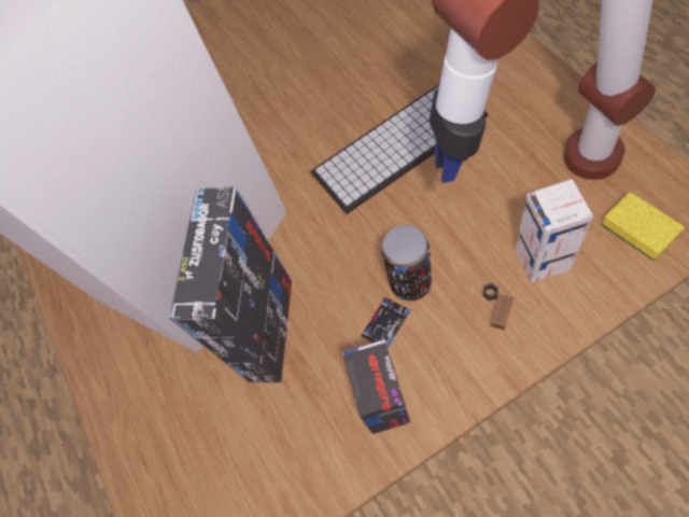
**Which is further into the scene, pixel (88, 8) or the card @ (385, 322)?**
The card @ (385, 322).

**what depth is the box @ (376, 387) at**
0.816 meters.

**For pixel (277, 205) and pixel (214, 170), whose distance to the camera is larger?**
Pixel (277, 205).

